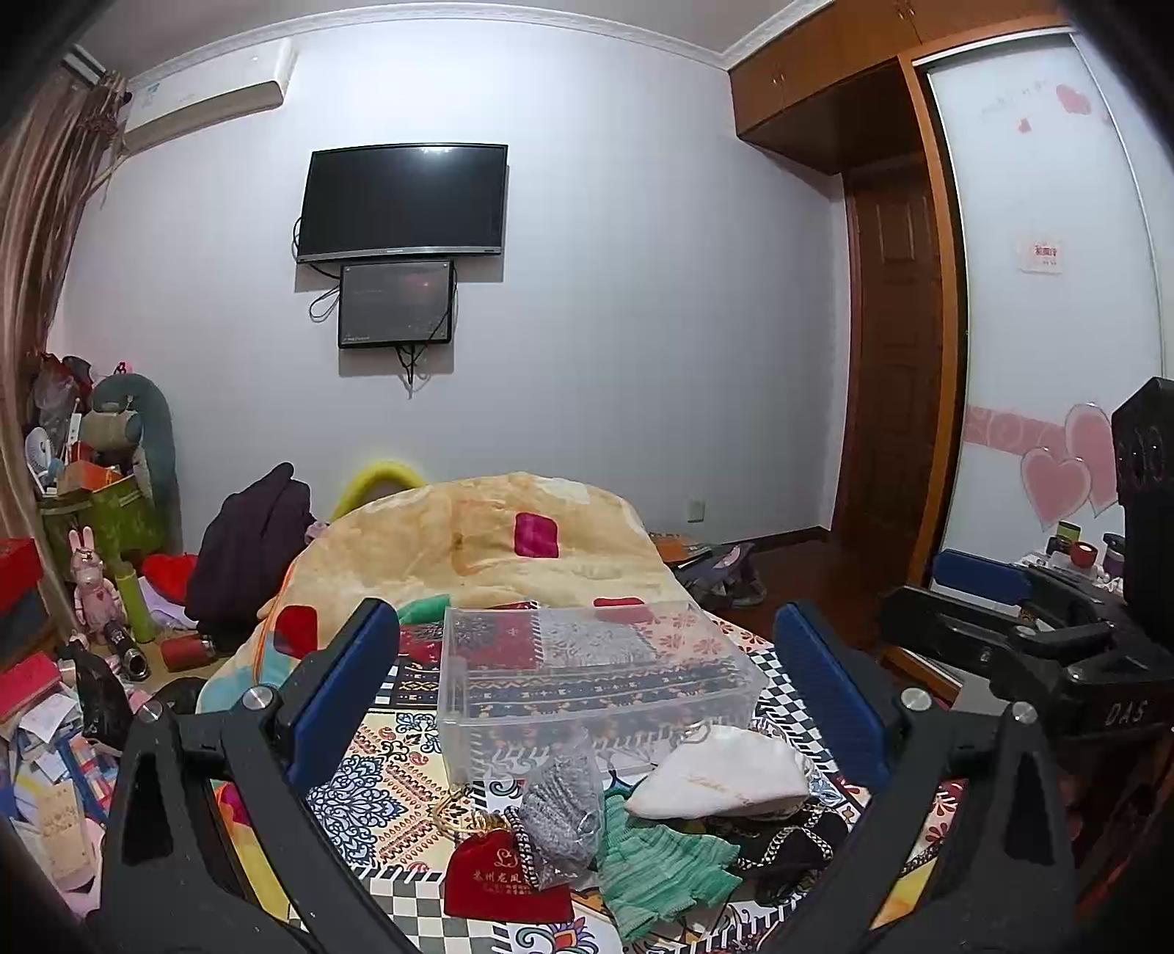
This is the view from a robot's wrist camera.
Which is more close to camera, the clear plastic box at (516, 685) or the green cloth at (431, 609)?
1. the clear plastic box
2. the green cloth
1. the clear plastic box

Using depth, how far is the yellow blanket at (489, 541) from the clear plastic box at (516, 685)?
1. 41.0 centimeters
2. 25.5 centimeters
1. 41.0 centimeters

